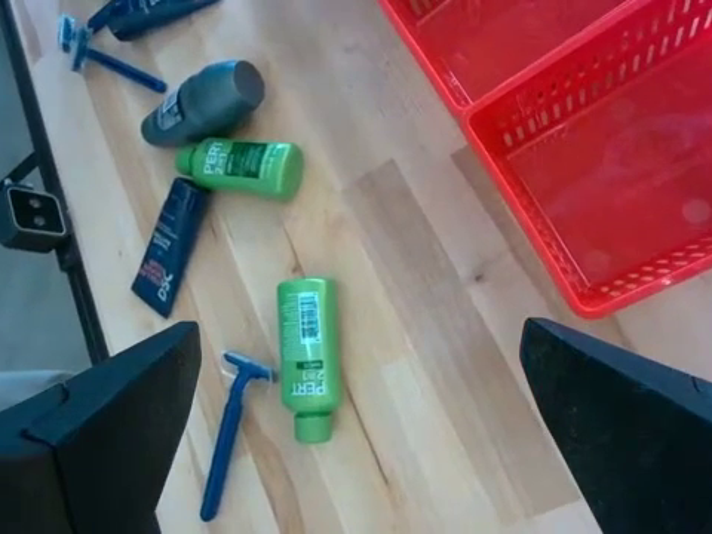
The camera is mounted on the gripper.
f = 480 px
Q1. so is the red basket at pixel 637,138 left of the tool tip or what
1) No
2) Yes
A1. 1) No

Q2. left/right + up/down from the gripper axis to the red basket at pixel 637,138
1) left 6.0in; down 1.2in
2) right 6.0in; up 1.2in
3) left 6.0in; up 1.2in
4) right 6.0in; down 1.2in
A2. 2) right 6.0in; up 1.2in

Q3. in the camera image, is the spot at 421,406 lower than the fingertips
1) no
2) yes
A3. 2) yes

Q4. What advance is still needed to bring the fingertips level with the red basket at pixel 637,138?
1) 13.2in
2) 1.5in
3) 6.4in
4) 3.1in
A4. 3) 6.4in

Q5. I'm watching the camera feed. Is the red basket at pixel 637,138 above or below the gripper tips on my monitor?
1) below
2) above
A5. 2) above

